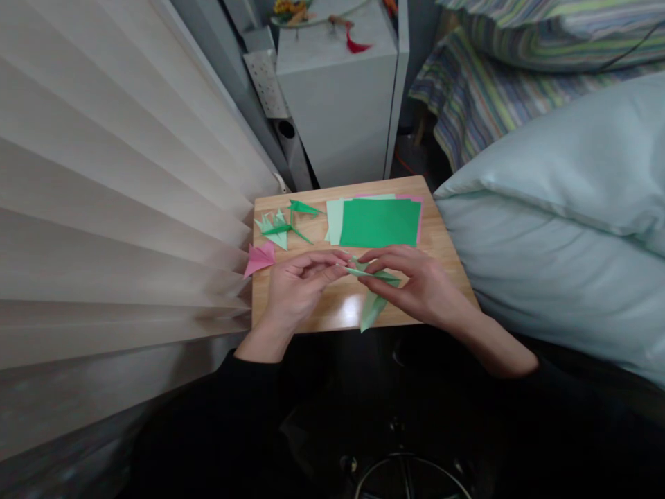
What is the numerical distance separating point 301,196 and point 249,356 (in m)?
0.432

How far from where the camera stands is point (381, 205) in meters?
0.477

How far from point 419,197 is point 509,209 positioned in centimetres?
16.3

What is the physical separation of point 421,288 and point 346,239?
0.257 metres

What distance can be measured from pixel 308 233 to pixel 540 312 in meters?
0.426

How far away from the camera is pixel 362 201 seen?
48.9 cm

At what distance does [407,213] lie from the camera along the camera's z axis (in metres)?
0.457

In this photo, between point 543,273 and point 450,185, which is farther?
point 450,185

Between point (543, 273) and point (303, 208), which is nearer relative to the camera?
point (543, 273)

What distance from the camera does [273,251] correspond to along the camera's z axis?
0.464 meters

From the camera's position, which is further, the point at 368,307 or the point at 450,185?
the point at 450,185

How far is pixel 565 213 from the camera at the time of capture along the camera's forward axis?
0.970ft

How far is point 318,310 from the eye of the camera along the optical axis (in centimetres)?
38.1

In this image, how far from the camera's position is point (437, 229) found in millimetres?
436

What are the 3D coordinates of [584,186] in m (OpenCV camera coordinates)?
(0.314, -0.105, 0.273)

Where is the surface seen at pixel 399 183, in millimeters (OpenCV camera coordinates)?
(152, -197, 496)

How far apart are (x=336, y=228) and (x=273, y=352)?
321mm

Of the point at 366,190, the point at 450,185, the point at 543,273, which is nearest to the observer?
the point at 543,273

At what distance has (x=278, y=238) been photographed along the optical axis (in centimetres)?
47.3

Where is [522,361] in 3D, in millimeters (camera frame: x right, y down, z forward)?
(165, 129, 187)

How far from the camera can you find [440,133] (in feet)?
2.304

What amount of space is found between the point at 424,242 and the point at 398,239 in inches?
1.94

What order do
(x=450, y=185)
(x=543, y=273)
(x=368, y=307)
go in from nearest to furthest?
(x=368, y=307) < (x=543, y=273) < (x=450, y=185)
